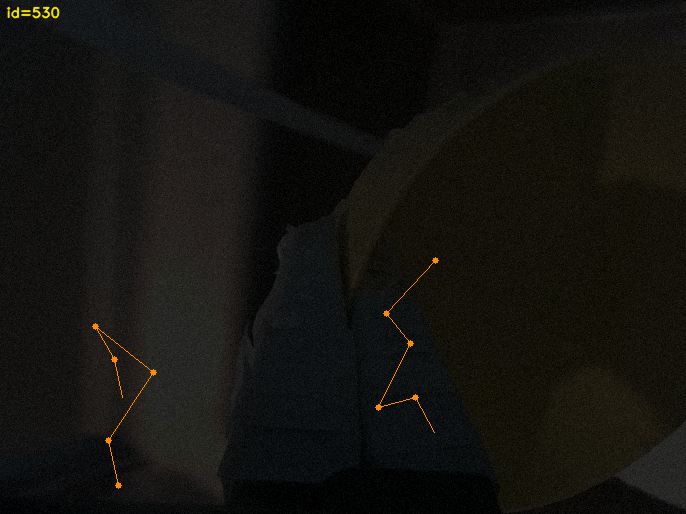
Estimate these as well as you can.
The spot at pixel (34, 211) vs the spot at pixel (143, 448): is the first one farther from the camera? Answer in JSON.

{"estimate": false}

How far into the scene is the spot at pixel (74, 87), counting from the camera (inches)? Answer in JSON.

{"estimate_in": 16.2}

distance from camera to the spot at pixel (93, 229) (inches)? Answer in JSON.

{"estimate_in": 17.8}

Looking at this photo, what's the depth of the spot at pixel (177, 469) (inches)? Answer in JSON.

{"estimate_in": 18.3}

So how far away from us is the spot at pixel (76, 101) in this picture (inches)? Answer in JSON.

{"estimate_in": 16.4}

